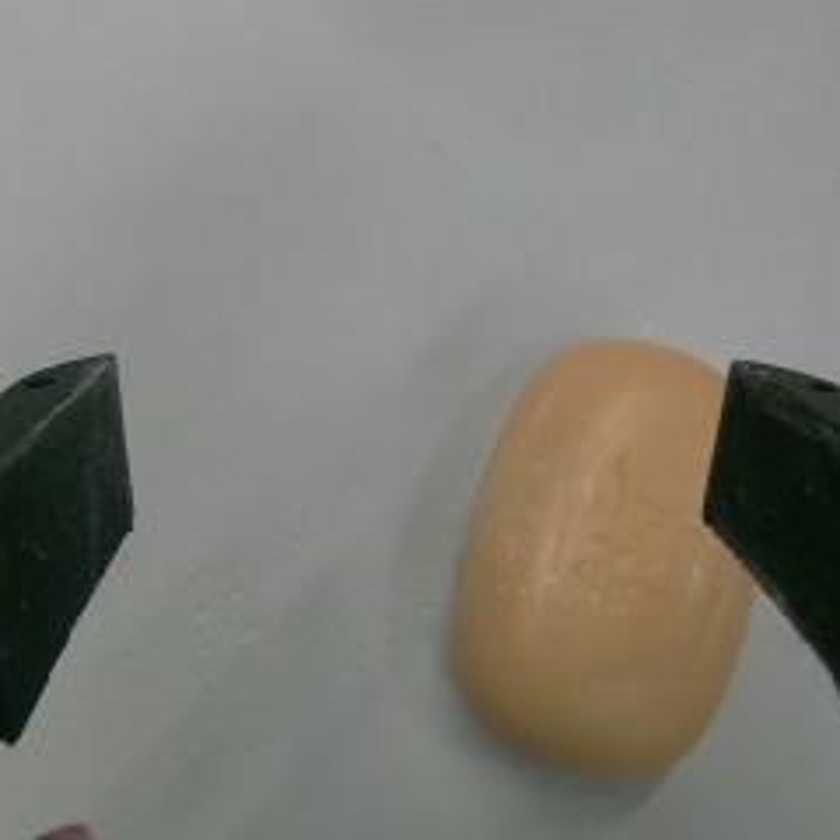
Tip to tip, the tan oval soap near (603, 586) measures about 0.088 m.
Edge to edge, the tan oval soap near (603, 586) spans 0.055 m.
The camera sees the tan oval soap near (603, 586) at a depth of 0.145 m.
